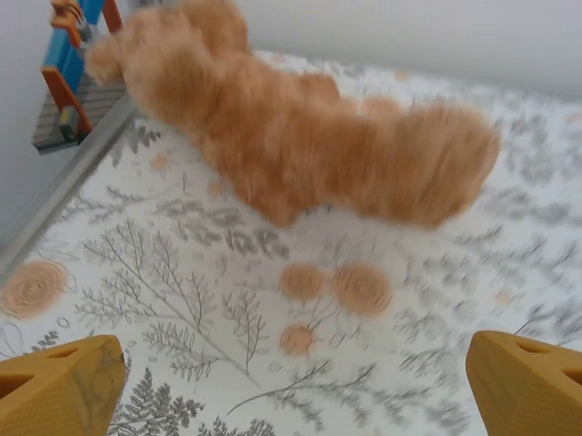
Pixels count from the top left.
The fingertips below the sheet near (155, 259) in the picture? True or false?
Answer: True.
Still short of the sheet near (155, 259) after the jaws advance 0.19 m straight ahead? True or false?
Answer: False.
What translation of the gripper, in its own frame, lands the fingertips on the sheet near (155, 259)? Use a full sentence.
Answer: Using the gripper's own axes, the move from the fingertips to the sheet near (155, 259) is 0.096 m to the left, 0.061 m down and 0.143 m forward.
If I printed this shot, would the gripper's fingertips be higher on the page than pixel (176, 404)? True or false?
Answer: True.
